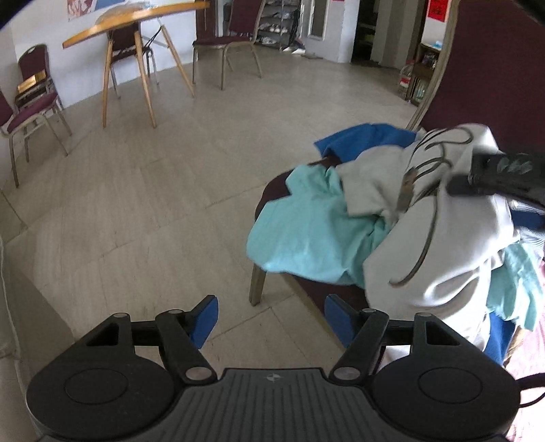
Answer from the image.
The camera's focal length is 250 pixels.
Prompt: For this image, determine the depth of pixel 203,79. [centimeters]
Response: 179.3 cm

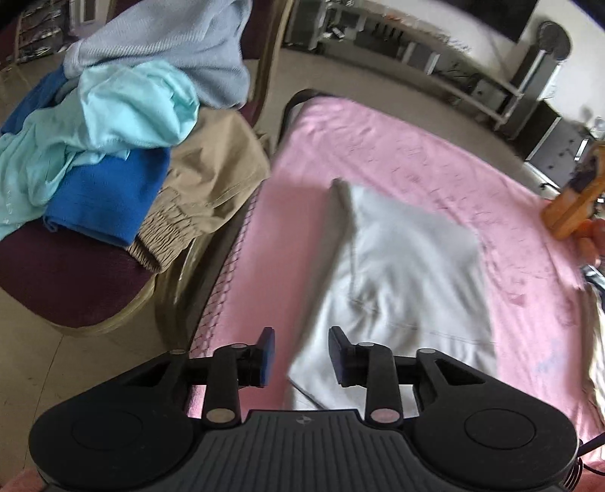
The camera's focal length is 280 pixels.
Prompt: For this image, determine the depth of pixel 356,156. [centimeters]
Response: 38.9 cm

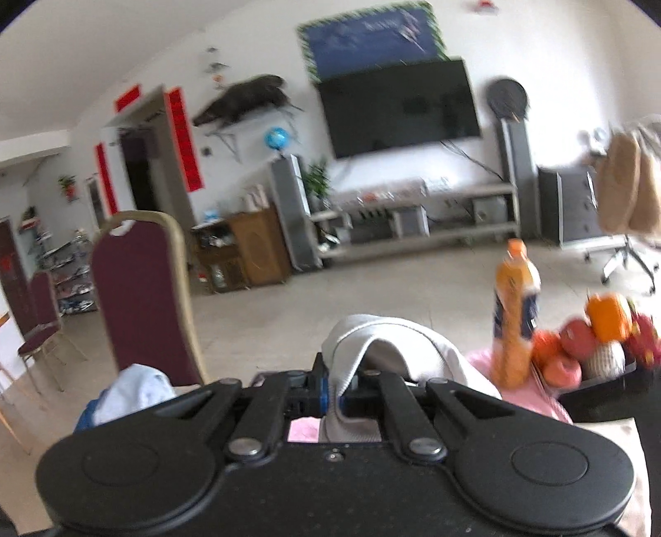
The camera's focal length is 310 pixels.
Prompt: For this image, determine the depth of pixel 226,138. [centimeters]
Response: 241.0 cm

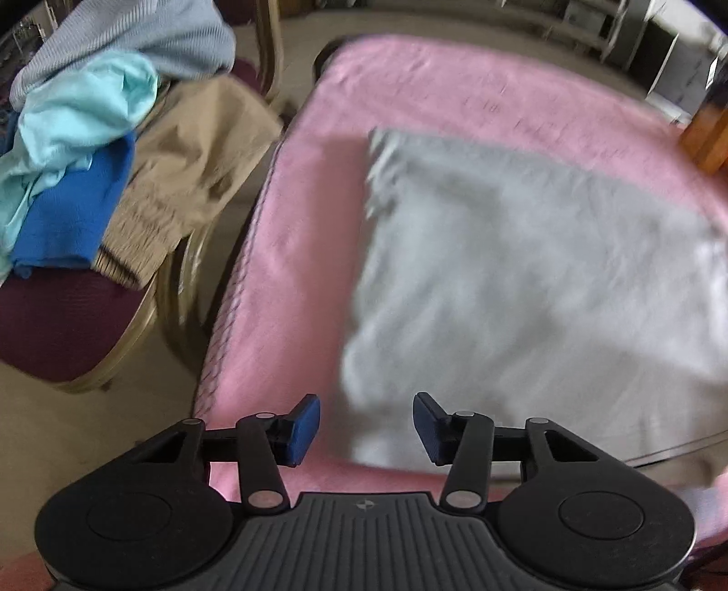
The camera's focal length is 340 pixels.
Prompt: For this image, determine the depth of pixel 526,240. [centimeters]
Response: 20.9 cm

